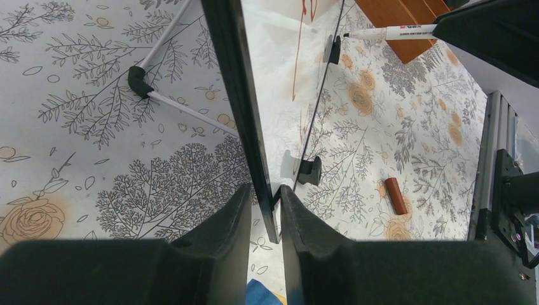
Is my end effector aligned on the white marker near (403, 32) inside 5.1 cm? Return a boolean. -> False
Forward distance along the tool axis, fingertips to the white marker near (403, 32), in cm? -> 13.0
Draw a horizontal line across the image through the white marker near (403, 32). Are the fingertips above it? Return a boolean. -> False
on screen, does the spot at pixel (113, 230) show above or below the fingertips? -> Below
